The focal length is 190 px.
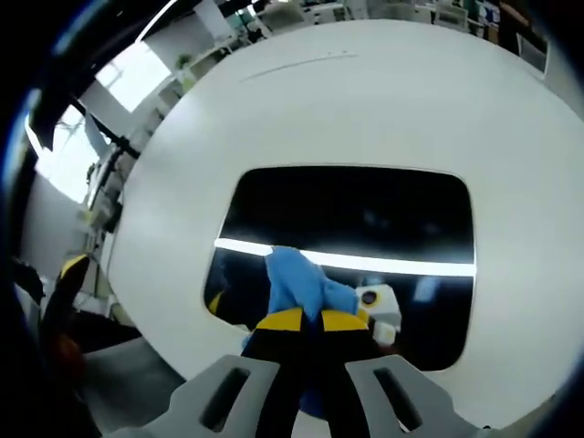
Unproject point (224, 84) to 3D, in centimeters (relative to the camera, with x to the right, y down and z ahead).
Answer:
(-23.2, -41.0, 42.2)

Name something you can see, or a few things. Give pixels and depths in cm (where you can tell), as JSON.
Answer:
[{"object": "dark mirror", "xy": [365, 219]}, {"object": "white table", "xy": [365, 100], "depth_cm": 20.0}, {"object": "blue cloth", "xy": [301, 283], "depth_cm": 11.1}]

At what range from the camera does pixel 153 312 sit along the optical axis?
0.613 feet

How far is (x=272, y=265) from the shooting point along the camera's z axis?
12.8 cm

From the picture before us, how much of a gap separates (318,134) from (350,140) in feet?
0.13

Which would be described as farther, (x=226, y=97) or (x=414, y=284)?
(x=226, y=97)

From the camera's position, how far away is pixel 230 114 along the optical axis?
299 millimetres

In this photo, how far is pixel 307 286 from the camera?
0.11 meters

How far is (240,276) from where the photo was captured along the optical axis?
15.9cm

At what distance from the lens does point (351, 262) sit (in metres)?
0.13

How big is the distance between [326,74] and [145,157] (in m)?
0.58

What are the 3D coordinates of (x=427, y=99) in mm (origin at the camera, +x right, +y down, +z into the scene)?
(163, -163, 173)

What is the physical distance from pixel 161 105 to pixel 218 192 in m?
4.86

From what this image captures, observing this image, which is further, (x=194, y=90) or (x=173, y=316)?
(x=194, y=90)

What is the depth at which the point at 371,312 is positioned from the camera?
0.12 m

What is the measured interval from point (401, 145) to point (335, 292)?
15.0 cm

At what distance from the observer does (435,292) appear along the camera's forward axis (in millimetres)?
103

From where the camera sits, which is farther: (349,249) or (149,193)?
(149,193)
